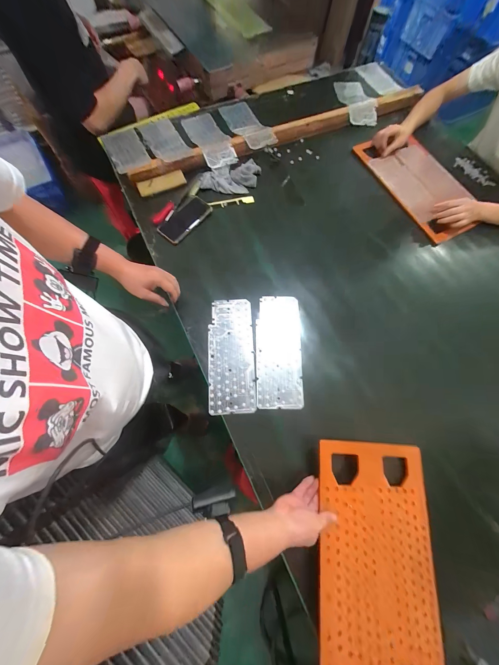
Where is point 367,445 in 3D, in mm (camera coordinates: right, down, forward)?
(252, 240, 494)

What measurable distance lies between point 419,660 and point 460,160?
4.289ft

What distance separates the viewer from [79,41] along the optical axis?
0.73 meters

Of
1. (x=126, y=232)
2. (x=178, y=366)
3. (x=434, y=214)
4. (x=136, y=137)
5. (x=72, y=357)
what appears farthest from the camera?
(x=126, y=232)

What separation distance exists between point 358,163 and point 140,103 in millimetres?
1302

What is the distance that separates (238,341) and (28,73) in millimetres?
1224

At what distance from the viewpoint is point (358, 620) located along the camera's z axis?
39.9 cm

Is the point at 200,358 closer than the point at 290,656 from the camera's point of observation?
Yes

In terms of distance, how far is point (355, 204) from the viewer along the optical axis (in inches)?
33.64

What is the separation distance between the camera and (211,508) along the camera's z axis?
1.168 ft

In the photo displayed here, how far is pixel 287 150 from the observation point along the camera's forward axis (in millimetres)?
817

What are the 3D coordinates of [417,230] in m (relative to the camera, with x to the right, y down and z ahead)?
(0.514, -0.312, 0.709)

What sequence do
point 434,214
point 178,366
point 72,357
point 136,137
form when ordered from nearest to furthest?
1. point 72,357
2. point 434,214
3. point 136,137
4. point 178,366

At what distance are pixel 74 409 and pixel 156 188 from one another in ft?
2.36

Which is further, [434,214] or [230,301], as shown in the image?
[434,214]

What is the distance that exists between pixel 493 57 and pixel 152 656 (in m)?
1.66

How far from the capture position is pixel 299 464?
522 mm

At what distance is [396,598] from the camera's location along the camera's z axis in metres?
0.42

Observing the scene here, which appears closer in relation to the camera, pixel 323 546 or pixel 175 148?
pixel 323 546

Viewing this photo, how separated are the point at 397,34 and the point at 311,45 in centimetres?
145.5

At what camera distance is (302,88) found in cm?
94.6

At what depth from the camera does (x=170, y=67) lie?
102.7 cm

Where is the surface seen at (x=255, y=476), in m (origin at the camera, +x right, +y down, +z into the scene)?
(0.012, 0.305, 0.492)
